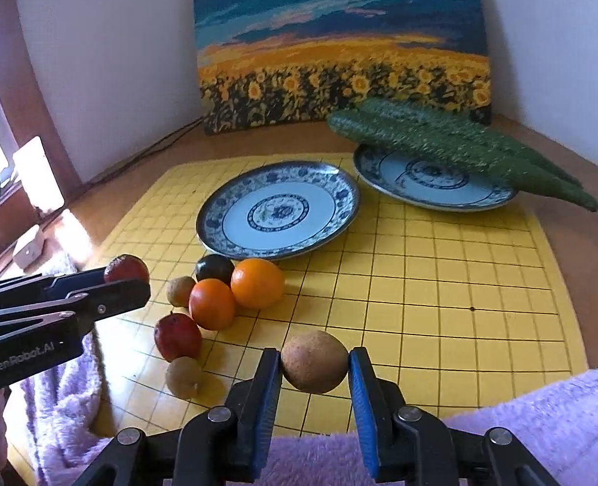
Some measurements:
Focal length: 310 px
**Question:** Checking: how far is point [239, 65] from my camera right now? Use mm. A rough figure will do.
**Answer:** ~449 mm.

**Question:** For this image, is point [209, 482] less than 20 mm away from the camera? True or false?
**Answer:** False.

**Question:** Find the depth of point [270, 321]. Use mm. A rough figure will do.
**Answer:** ~193 mm.

